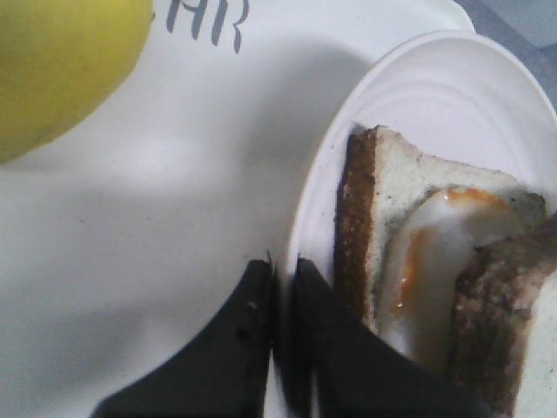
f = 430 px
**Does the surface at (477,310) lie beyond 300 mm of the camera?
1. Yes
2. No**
2

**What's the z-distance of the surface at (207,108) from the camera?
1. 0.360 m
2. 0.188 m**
2

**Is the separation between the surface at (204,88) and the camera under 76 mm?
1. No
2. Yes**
1

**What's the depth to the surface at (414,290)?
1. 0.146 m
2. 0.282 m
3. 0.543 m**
1

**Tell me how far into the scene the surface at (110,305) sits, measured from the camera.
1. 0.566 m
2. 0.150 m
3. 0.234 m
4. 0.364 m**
2

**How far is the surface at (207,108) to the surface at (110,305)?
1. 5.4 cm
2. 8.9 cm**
2

